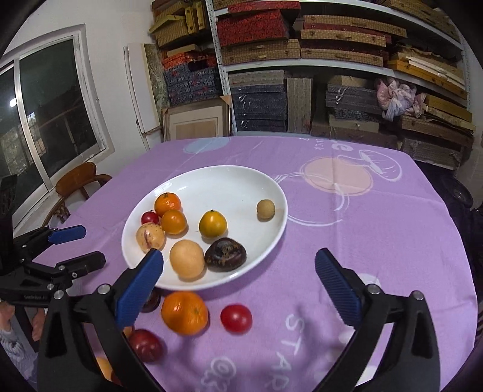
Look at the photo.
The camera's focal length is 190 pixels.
In terms of distance to the camera, which is greater: the dark fruit at column 225, row 253 or the small tan fruit at column 265, row 209? Answer in JSON. -> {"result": "small tan fruit"}
What width must the gripper clear to close on the small tan fruit at column 265, row 209? Give it in centimetres. Answer in JSON. -> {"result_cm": 2.8}
The wooden chair at column 81, row 178 and the white plate at column 229, row 178: which one is nearer to the camera? Answer in JSON. -> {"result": "white plate"}
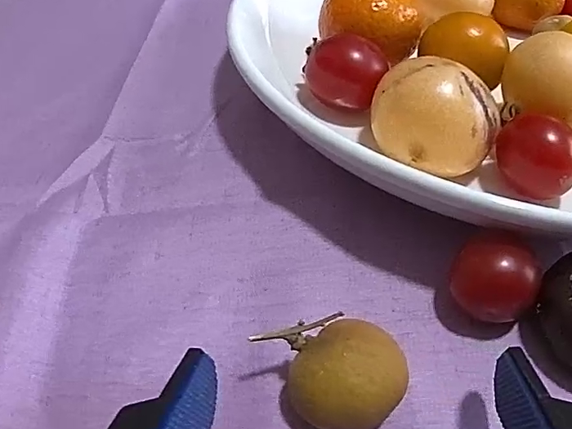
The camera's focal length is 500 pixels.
In terms of distance to the camera, which is greater: the small brown longan at column 349, row 377 or the white oval plate at column 265, row 30? Answer in JSON. -> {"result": "white oval plate"}
What width must the gripper clear to close on the cherry tomato at column 494, row 277? Give it in centimetres. Answer in JSON. -> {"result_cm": 2.6}
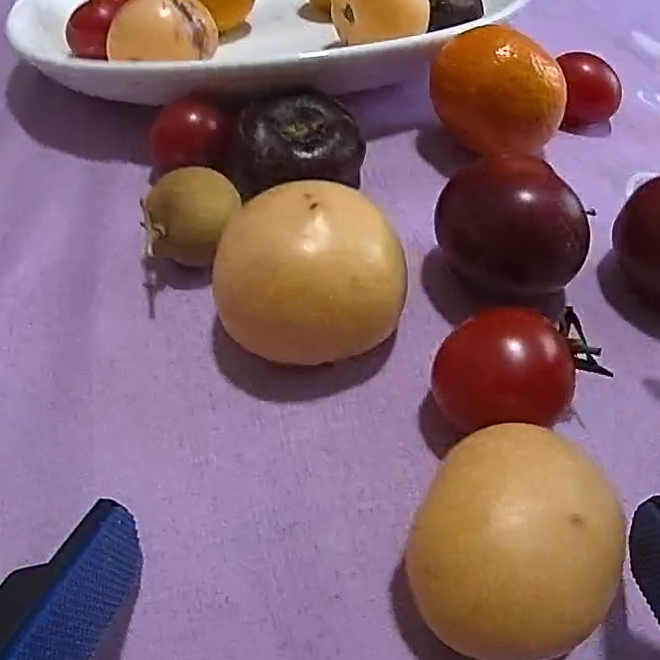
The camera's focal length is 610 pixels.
In terms of distance to the camera, which is greater: the red tomato at column 502, row 368 or the white oval bowl at column 283, row 76? Answer in JSON. -> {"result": "white oval bowl"}
What width must the gripper clear to close on the large yellow fruit at column 310, row 270? Give it in centimetres. Answer in JSON. -> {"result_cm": 4.4}
